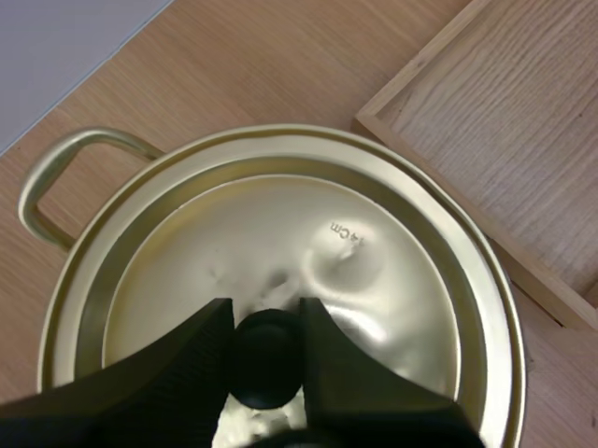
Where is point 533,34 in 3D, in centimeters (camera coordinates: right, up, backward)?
(13.5, 11.2, -21.3)

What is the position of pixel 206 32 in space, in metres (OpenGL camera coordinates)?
(-0.063, 0.122, -0.230)

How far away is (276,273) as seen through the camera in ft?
0.446

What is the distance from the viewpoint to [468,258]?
0.428 ft

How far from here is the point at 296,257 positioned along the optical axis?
0.447ft

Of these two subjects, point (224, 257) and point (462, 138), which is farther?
point (462, 138)

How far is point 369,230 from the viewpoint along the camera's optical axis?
0.137 m

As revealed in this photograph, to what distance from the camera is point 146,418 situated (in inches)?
2.46

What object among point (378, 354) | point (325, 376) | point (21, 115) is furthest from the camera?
point (21, 115)

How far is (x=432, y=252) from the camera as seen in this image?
134 mm

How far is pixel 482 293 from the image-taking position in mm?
128

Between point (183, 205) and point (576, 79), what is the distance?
0.746 ft

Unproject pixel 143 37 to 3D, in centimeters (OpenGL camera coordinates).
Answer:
(-10.4, 11.9, -23.1)

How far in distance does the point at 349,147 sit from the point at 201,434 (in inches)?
4.11

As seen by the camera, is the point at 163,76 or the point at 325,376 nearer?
the point at 325,376

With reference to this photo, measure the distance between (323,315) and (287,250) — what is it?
0.035 meters

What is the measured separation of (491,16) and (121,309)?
252mm

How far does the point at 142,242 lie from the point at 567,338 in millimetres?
218

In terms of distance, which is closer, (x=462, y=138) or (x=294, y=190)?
(x=294, y=190)

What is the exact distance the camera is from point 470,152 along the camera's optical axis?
20.3 cm

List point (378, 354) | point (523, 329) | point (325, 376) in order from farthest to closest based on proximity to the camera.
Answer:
point (523, 329)
point (378, 354)
point (325, 376)

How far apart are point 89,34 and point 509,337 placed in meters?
0.286

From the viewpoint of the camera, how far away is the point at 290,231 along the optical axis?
0.454 ft
